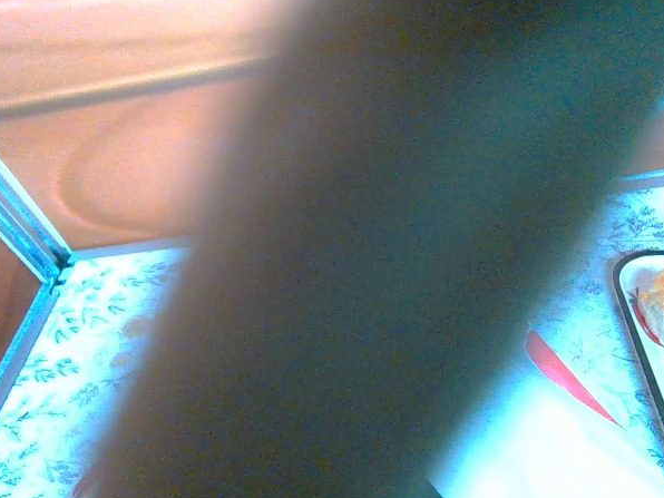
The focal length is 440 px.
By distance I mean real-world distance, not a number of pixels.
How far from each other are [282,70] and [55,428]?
389mm

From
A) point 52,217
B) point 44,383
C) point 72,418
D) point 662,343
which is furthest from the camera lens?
point 52,217

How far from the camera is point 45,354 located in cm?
43.6

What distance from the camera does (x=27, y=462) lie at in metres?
0.359

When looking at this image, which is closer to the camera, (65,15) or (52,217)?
(65,15)

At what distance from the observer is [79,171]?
49.5 centimetres

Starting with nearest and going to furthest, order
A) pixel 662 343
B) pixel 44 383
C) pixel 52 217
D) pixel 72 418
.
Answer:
pixel 662 343 < pixel 72 418 < pixel 44 383 < pixel 52 217

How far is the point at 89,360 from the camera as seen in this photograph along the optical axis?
424mm

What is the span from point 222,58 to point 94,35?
0.115 m

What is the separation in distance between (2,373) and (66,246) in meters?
0.187

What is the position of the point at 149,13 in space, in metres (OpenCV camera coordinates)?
(-0.163, -0.211, 0.388)

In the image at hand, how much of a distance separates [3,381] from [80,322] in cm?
8.5

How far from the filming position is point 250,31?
1.324 feet

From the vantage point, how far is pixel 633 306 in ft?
1.239

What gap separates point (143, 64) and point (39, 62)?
0.096 m

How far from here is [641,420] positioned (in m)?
0.315

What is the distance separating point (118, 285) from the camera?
491 millimetres

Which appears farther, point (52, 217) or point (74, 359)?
point (52, 217)

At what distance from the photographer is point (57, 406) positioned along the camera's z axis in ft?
1.287

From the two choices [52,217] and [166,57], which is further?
[52,217]

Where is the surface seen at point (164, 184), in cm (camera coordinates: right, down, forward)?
(-19.9, -7.6, 51.5)

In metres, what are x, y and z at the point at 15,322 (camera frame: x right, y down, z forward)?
(-0.377, 0.087, 0.512)

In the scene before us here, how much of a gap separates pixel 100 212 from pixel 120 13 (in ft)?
0.804
